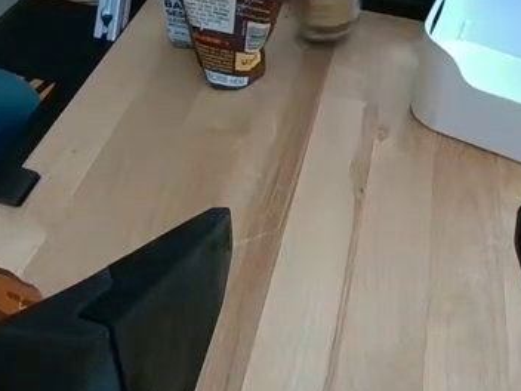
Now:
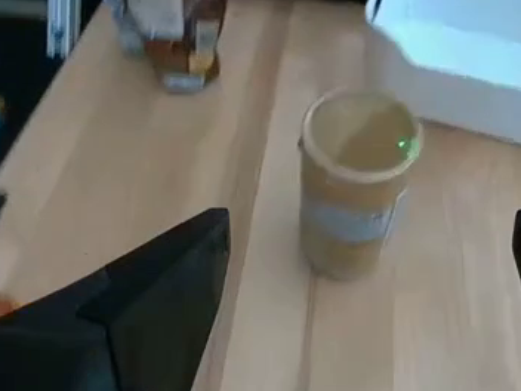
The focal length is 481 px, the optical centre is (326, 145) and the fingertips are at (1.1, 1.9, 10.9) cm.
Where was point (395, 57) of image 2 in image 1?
[450, 75]
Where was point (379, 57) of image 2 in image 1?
[432, 74]
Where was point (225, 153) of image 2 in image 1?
[263, 154]
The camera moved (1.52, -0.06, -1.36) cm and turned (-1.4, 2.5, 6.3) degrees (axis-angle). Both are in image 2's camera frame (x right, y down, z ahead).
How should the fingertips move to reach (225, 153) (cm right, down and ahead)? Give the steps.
Same point in image 1: (263, 154)
Lens distortion: small
Corrected for the turn = (263, 154) rotated by (1.4, -2.5, -6.3) degrees = (242, 150)
Disparity in x = 242 - 225 = 17 px
Pixels from centre = 242 - 326 = -84 px
Depth = (focal length * move right - pixels from centre * move ahead) / disparity = (481 * 1.52 - (-84) * (-1.36)) / 17 = (731.12 - 114.24) / 17 = 616.88 / 17 = 36.3 cm
Right of the camera = (x - centre x) * depth / focal length = (225 - 326) * 36.3 / 481 = -7.6 cm
Down from the camera = (y - centre y) * depth / focal length = (153 - 145) * 36.3 / 481 = 0.6 cm
From the fingertips = (right, down, depth) - fingertips = (-7.6, 0.6, 36.3) - (1.1, 1.9, 10.9) = (-8.7, -1.3, 25.4) cm
Is that point where the fingertips would close? no
